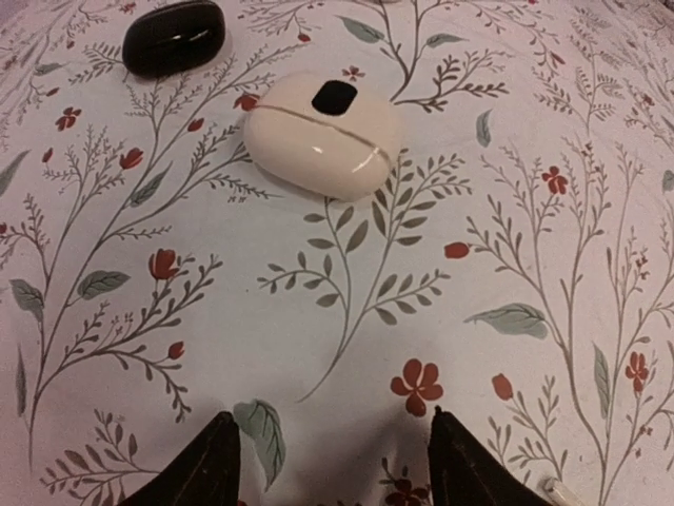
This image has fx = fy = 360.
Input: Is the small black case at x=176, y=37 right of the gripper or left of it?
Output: Going by the photo, left.
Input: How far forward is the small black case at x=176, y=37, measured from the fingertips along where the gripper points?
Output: The small black case at x=176, y=37 is 10.1cm ahead.
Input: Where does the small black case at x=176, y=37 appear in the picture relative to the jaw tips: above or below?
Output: In the picture, the small black case at x=176, y=37 is above the jaw tips.
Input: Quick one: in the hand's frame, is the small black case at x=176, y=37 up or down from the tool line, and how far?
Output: You'd move 11.7cm up.
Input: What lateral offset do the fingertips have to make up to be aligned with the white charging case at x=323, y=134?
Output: 0.4cm to the left, approximately.
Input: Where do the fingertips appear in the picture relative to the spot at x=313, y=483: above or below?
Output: The fingertips appear above the spot at x=313, y=483 in the picture.
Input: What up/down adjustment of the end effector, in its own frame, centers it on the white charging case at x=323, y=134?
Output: Shift 7.2cm up to line up.
